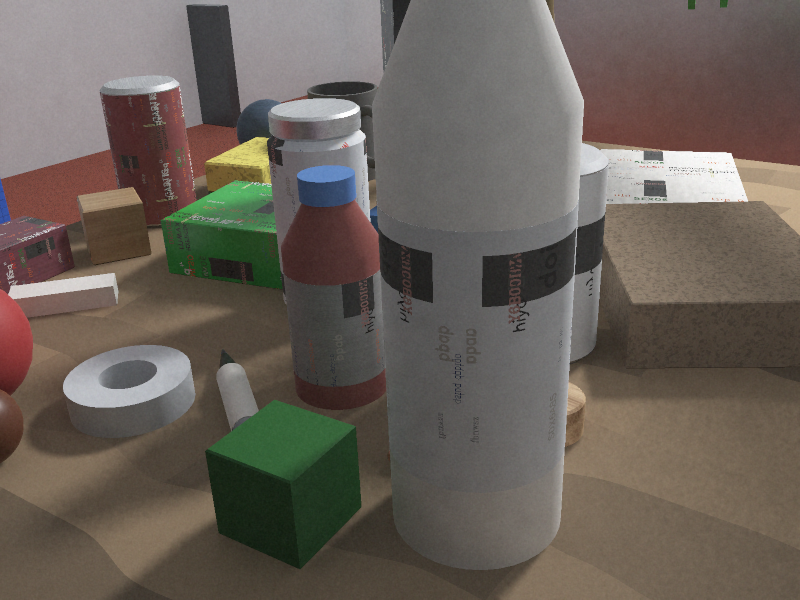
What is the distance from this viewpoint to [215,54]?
3665 millimetres

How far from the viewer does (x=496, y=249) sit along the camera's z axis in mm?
288

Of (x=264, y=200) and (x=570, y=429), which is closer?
(x=570, y=429)

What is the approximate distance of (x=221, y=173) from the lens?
0.795 meters

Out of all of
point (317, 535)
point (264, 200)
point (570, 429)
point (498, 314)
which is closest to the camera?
point (498, 314)

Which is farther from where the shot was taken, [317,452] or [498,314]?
[317,452]

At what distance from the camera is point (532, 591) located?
0.337 m

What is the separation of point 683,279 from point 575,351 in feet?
0.259

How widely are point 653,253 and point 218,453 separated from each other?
316mm

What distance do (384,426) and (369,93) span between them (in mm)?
452

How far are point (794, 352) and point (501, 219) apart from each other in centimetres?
28.2

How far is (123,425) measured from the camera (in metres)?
0.444

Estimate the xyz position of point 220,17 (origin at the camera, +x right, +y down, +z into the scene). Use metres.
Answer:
(-0.764, -1.203, 3.572)

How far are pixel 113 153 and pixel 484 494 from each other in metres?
0.520

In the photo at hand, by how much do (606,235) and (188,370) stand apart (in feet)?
0.947

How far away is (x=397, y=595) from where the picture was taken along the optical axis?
0.338m

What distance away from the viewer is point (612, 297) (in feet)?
1.732

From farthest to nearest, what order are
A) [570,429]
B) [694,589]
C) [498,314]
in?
[570,429] > [694,589] > [498,314]

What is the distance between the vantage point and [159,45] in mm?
3592

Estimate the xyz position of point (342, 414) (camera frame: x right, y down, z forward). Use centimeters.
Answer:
(-3.1, 6.3, 45.9)

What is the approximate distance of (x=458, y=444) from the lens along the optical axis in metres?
0.323

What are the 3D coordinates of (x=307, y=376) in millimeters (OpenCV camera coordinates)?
(-51, 42, 461)
